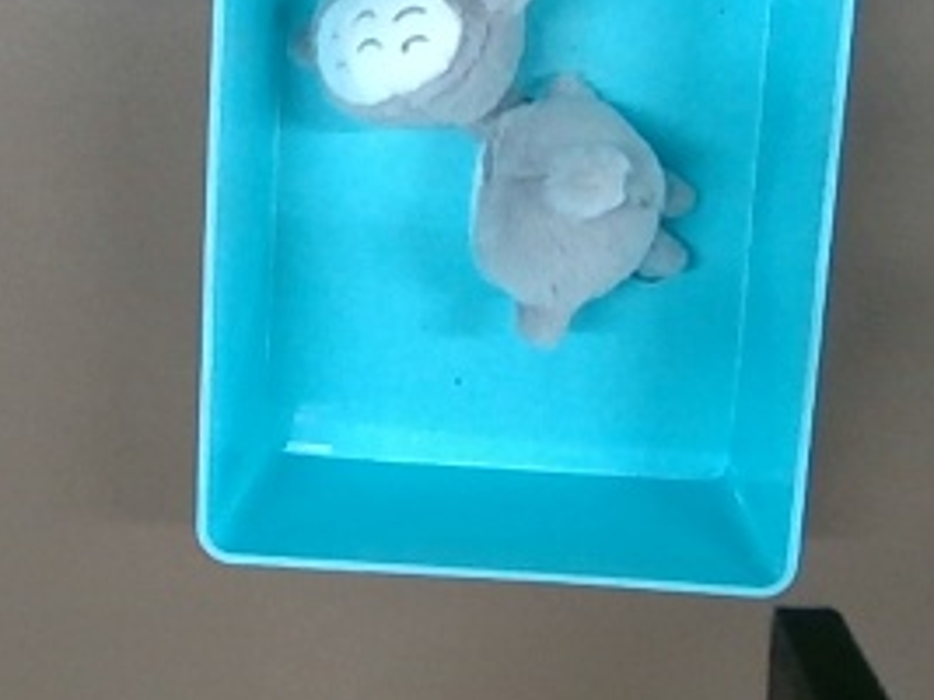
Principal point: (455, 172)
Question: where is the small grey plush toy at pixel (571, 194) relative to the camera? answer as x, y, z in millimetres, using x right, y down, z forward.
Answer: 45, 8, 525

